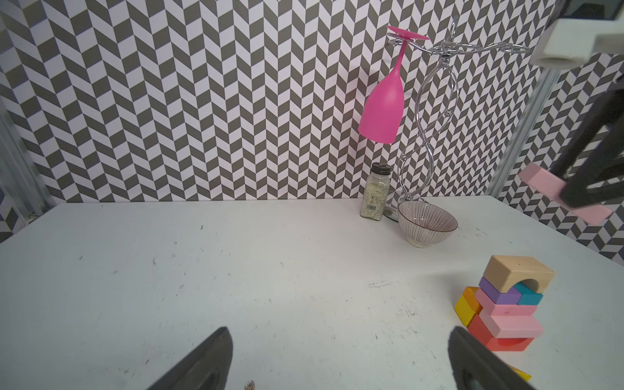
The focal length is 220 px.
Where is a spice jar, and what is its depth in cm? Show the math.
Pixel: (376, 192)
Edge pixels: (370, 218), (382, 164)
Span in pixels = sqrt((382 - 370)**2 + (218 - 164)**2) = 55 px
Physical span ~ 11.8 cm
Depth = focal length * physical span / span in pixels = 220 * 11.8 / 55 = 47.2 cm
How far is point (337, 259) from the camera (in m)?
0.376
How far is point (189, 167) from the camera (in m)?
0.464
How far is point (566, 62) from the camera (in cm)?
15.5
